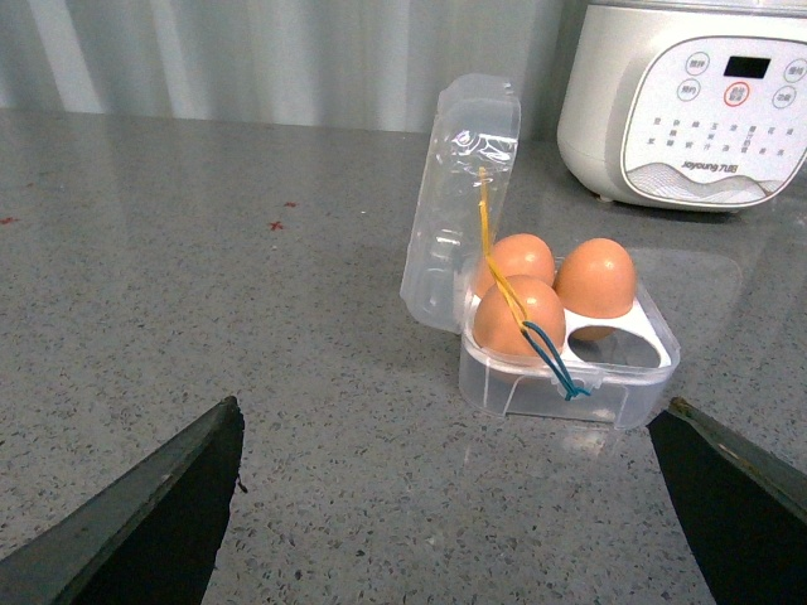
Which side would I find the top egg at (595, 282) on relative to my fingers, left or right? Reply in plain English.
Right.

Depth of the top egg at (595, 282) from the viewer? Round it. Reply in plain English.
About 10 inches.

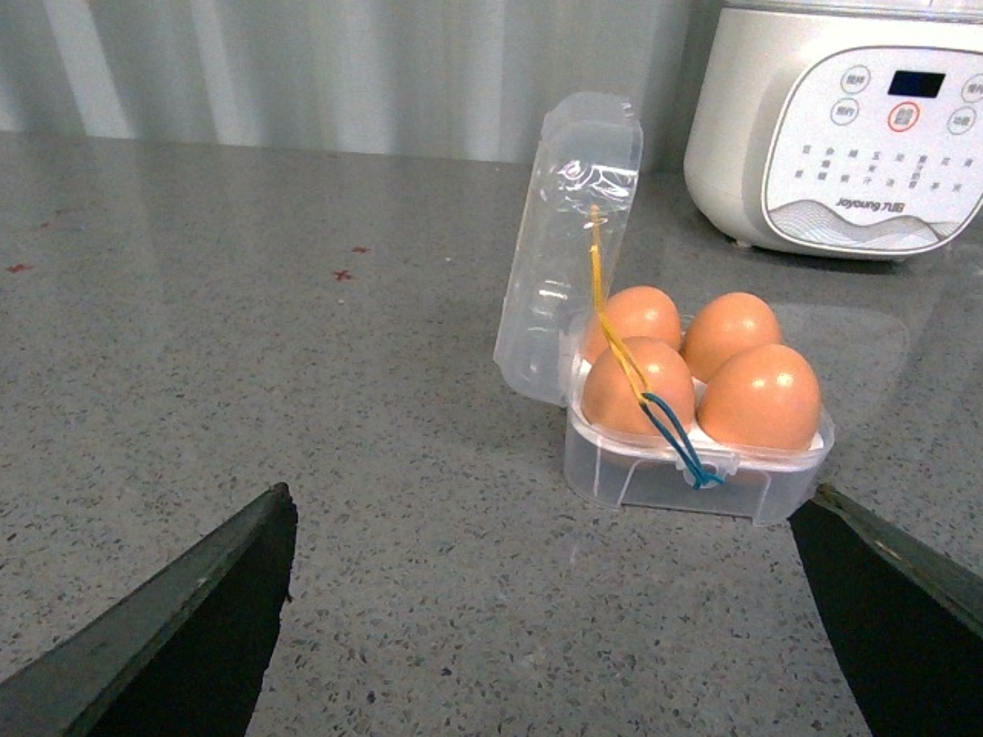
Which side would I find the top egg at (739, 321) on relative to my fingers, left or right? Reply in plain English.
Right.

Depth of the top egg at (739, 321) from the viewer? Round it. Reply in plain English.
About 10 inches.

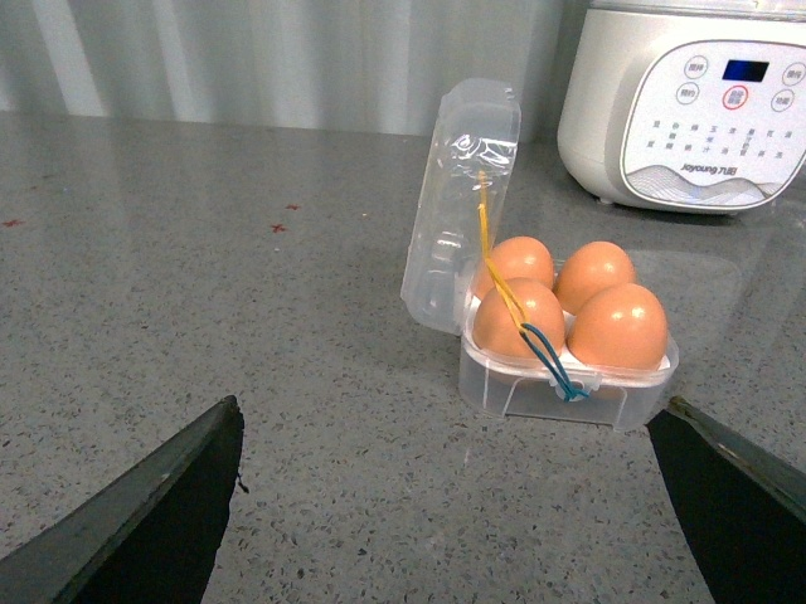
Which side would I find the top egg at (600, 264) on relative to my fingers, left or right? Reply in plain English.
Right.

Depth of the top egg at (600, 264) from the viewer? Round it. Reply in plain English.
About 10 inches.

